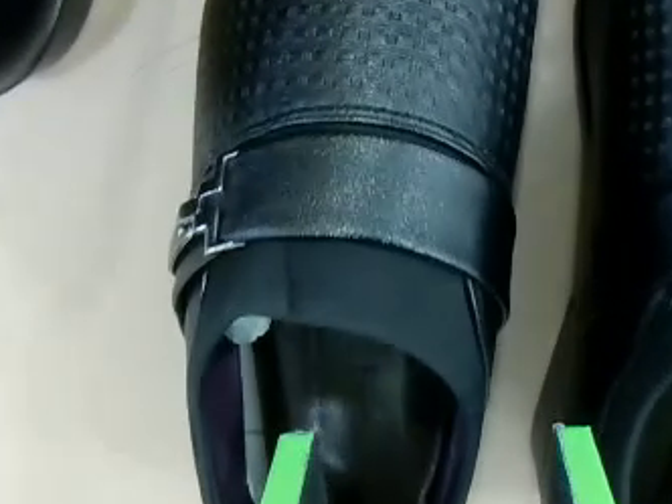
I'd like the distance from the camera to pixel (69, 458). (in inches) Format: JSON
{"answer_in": 10.5}
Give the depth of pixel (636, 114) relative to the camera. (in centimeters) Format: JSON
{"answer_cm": 16.8}
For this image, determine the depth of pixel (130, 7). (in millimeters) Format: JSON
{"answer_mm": 213}
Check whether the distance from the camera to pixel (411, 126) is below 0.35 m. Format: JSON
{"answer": true}
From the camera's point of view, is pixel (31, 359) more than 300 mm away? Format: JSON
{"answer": false}
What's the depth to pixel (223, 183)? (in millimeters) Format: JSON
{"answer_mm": 152}
